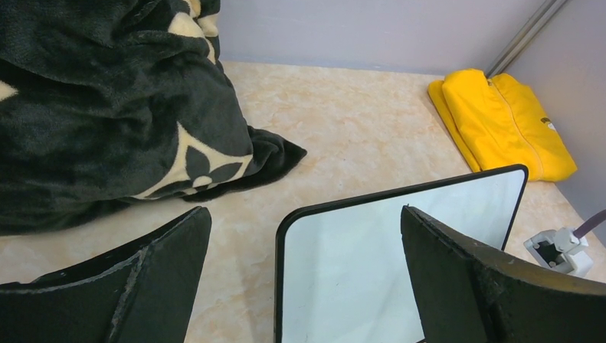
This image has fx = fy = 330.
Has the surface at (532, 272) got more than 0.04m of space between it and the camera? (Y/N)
Y
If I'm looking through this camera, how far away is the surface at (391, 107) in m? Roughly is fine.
0.68m
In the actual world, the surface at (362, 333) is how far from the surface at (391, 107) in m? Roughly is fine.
0.48m
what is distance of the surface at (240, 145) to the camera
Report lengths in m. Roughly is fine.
0.43m
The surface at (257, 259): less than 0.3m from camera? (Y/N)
N
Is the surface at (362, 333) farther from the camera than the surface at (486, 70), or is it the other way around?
The surface at (486, 70)
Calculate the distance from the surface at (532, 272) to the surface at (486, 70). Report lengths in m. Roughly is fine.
0.94m
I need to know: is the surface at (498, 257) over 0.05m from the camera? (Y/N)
Y
